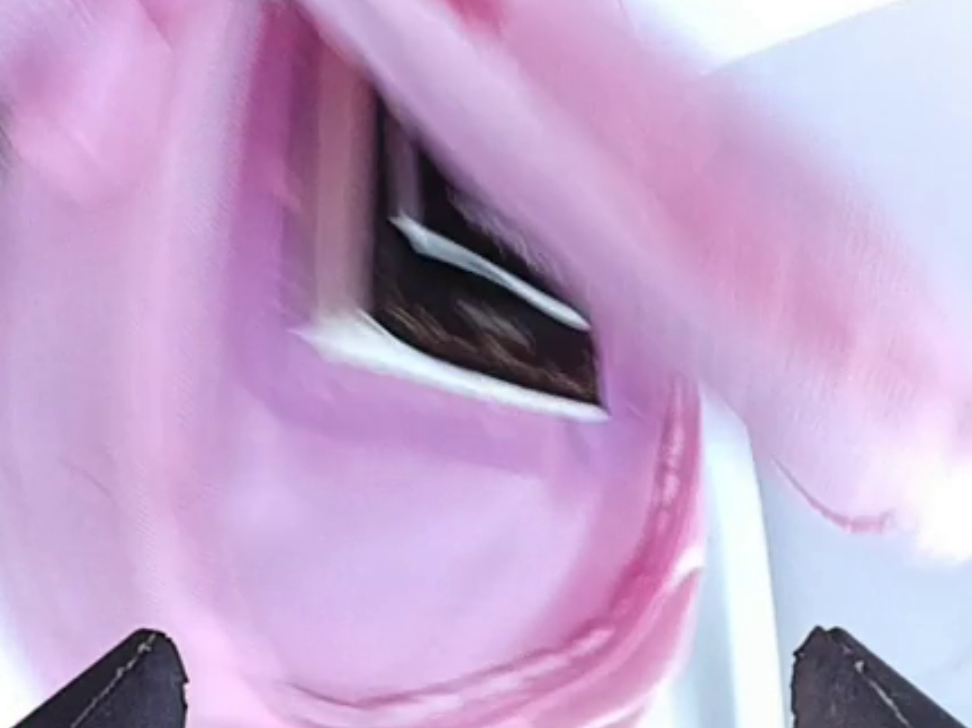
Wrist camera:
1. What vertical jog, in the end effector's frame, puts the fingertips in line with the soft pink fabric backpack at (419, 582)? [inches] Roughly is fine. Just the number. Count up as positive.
-4
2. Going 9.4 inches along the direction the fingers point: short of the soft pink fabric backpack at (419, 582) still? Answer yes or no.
no
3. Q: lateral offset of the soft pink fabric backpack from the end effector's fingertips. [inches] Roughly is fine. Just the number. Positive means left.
+1
